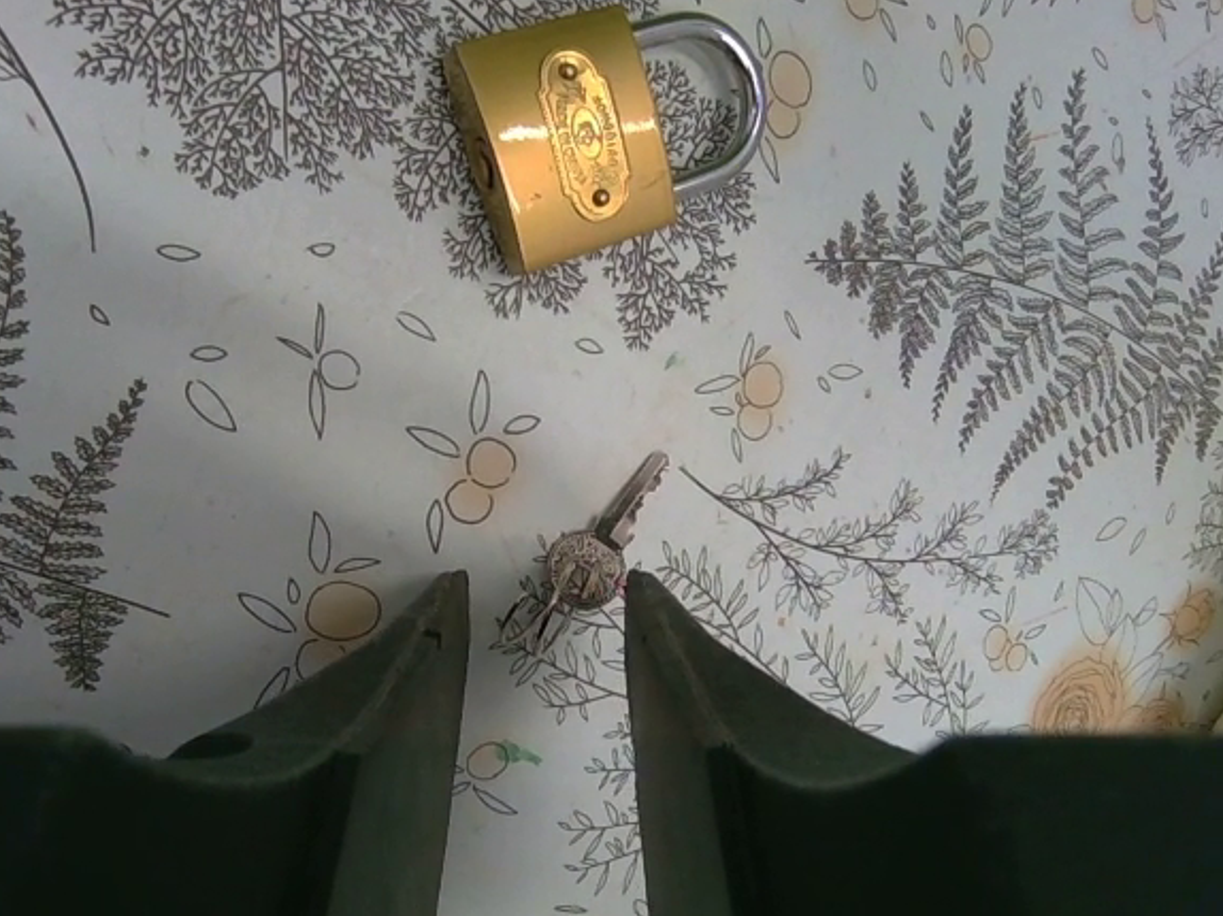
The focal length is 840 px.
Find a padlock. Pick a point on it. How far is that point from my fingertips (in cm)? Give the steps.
Where the fingertips would meet: at (544, 592), depth ≈ 14.9 cm
Padlock: at (555, 101), depth ≈ 13.2 cm
Forward = object depth − fingertip depth = 13.2 − 14.9 = -1.7 cm
Right of the fingertips ≈ 0.2 cm
Down from the fingertips ≈ -8.0 cm
Straight-line distance = √(forward² + right² + down²) = √((-1.7)² + 0.2² + (-8.0)²) = 8.2 cm
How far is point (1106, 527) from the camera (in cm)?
22.8
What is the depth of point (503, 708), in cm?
16.2
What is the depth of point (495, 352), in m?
0.149
